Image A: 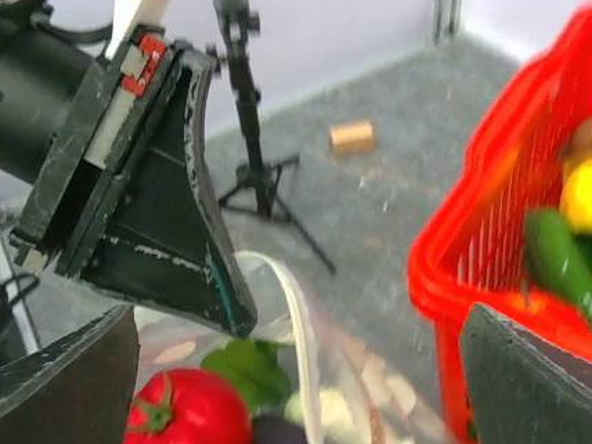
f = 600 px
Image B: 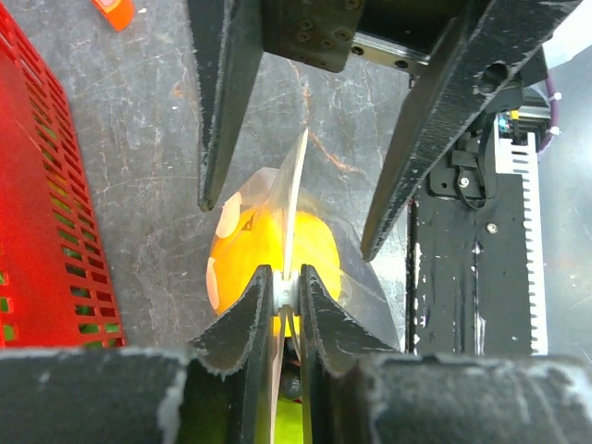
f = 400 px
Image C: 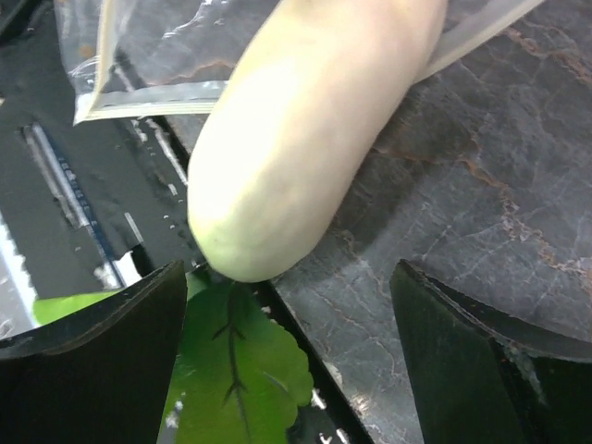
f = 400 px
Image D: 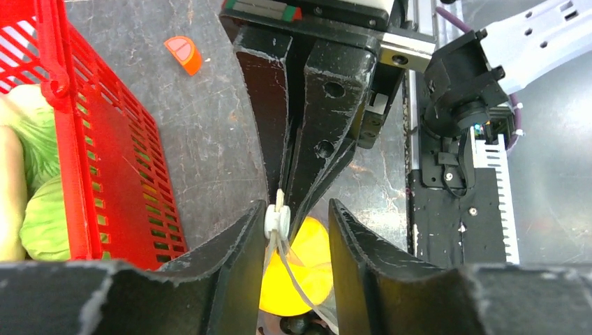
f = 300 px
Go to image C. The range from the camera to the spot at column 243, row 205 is 4.6 in.
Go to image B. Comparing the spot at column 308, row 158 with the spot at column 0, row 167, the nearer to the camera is the spot at column 0, row 167.
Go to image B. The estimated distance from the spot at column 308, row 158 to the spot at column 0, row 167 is 10.9 in.
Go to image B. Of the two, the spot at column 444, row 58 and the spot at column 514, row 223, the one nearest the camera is the spot at column 444, row 58.
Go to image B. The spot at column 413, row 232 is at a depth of 16.4 in.
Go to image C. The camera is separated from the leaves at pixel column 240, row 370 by 6.2 in.
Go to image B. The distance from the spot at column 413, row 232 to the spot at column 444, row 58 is 12.2 in.
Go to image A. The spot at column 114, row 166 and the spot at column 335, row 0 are 28.4 in apart.
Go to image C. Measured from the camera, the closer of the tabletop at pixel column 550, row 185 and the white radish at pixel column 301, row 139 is the white radish.
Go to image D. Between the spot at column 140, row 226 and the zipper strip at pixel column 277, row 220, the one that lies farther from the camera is the spot at column 140, row 226.
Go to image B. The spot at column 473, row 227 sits 16.3 in from the camera.
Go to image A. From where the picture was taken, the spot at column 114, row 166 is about 8.4 in away.
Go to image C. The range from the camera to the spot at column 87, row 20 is 8.5 in.
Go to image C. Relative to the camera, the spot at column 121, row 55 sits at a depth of 8.2 in.
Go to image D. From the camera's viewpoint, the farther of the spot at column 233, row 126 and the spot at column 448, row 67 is the spot at column 233, row 126.
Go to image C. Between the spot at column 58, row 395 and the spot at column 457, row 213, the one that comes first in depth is the spot at column 58, row 395.
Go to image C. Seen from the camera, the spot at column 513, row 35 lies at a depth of 5.7 in.
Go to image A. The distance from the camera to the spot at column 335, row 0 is 33.8 in.
